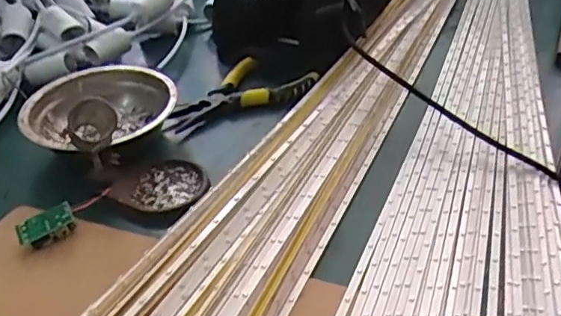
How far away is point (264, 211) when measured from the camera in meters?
0.418

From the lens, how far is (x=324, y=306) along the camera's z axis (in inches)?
14.55

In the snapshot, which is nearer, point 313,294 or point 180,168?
point 313,294

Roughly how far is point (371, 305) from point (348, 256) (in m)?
0.052

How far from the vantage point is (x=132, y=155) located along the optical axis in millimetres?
480

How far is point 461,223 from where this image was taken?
1.344ft

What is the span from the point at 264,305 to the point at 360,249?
9.0 cm

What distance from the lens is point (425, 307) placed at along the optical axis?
0.359 meters

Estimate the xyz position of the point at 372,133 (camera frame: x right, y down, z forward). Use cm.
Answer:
(7.8, -2.1, 49.8)

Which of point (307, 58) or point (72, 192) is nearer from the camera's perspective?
point (72, 192)

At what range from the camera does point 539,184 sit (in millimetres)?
434

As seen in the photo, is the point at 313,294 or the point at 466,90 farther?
the point at 466,90

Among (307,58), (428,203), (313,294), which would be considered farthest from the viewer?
(307,58)

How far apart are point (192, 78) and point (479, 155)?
340 millimetres

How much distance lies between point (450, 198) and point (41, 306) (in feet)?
0.948

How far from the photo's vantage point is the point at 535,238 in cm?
39.4

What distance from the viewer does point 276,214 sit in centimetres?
41.7

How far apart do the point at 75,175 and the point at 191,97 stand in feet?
0.715

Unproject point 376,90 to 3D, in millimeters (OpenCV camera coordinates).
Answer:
(86, -61, 520)

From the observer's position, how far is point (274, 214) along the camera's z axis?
0.417m

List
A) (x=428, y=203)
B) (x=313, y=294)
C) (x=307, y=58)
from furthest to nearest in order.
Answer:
(x=307, y=58) > (x=428, y=203) > (x=313, y=294)

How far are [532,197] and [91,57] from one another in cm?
43.7

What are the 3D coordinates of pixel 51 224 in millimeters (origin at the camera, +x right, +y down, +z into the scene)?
(-161, 47, 424)
